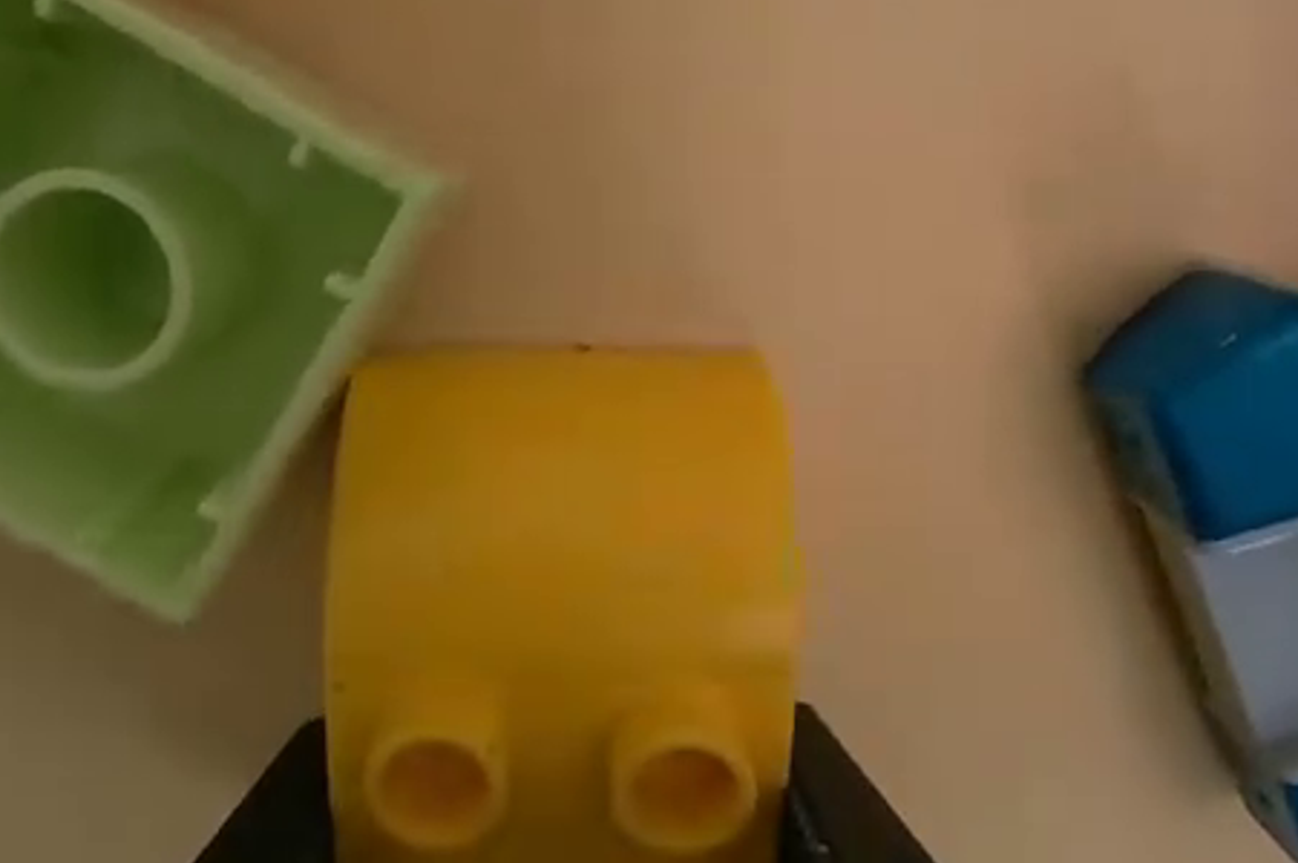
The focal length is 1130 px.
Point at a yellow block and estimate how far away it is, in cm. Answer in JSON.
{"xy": [565, 591], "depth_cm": 7.1}
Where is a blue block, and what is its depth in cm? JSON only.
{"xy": [1218, 398], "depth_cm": 7.6}
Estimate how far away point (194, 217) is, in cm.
7.4
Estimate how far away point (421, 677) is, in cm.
7.2
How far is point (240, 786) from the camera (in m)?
0.103
